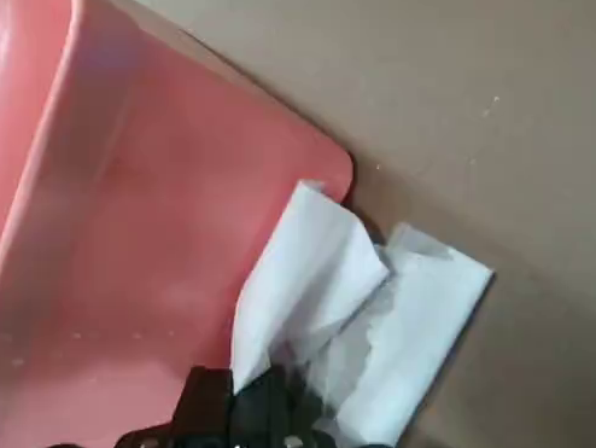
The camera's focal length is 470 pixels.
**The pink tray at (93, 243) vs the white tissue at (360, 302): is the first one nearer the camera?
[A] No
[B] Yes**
[B]

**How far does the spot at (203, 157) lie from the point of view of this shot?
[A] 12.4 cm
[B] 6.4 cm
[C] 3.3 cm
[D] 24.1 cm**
[A]

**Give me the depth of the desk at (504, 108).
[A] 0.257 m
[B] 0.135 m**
[B]

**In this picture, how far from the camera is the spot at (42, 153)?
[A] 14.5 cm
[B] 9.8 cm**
[B]

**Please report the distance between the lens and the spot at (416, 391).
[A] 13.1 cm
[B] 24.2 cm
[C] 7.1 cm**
[A]

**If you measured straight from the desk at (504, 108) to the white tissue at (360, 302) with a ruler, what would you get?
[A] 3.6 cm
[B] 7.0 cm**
[B]

